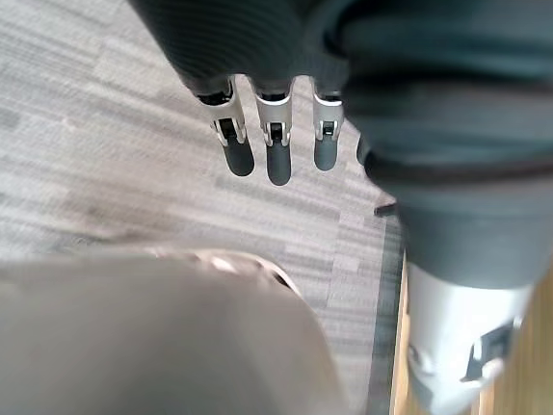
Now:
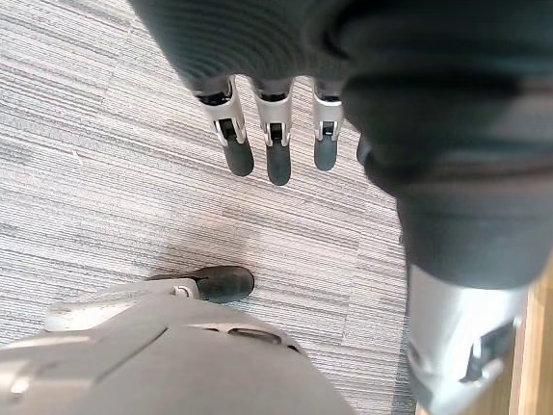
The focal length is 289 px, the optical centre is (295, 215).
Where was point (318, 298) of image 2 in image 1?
[306, 265]
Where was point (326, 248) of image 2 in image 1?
[311, 219]
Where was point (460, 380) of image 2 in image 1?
on the gripper
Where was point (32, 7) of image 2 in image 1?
out of view
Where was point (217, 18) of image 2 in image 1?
on the gripper
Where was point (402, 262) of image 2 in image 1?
[377, 232]
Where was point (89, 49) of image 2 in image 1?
[78, 16]
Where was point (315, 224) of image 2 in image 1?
[300, 197]
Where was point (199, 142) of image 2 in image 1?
[191, 116]
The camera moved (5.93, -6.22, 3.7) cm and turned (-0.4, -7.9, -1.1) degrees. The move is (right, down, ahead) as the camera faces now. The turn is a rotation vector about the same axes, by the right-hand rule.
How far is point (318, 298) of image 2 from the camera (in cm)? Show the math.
Same point in image 1: (306, 265)
Lens distortion: small
Without the rotation = (306, 265) rotated by (0.4, 7.9, 1.1) degrees = (345, 264)
Shift in y = 264 − 298 = -34 px
Pixels from centre = 264 − 215 = 49 px
Depth = (focal length × move down − pixels from centre × move ahead) ÷ shift = (289 × (-6.22) − 49 × 3.7) ÷ (-34) = (-1797.58 − 181.3) ÷ (-34) = -1978.88 ÷ (-34) = 58.2 cm
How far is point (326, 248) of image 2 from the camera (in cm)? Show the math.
Same point in image 1: (311, 219)
Lens distortion: small
Without the rotation = (311, 219) rotated by (0.4, 7.9, 1.1) degrees = (351, 218)
Shift in y = 218 − 248 = -30 px
Pixels from centre = 218 − 215 = 3 px
Depth = (focal length × move down − pixels from centre × move ahead) ÷ shift = (289 × (-6.22) − 3 × 3.7) ÷ (-30) = (-1797.58 − 11.1) ÷ (-30) = -1808.68 ÷ (-30) = 60.3 cm
